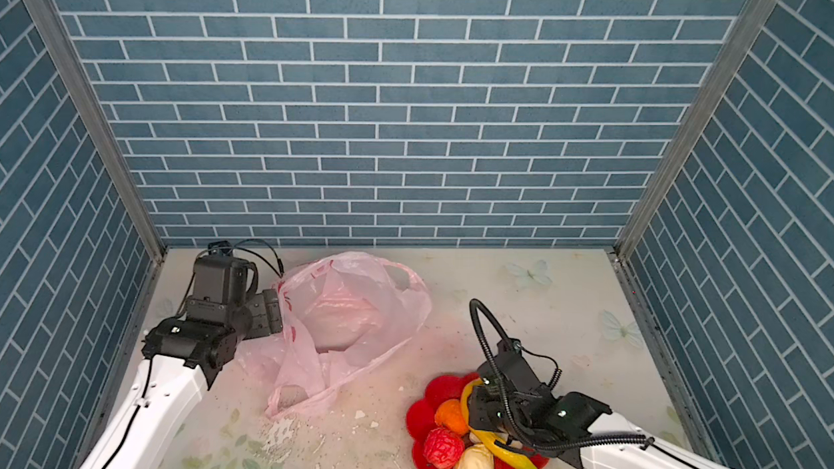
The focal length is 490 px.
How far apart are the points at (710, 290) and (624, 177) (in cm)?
31.2
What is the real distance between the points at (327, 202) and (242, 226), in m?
0.227
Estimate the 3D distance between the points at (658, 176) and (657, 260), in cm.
19.5
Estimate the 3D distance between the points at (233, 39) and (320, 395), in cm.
65.1
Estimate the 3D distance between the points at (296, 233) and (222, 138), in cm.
29.9
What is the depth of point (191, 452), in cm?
90.2
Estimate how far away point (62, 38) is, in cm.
85.7
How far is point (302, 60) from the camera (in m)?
0.905
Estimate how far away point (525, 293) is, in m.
1.162
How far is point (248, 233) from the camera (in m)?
1.245
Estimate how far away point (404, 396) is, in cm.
97.7
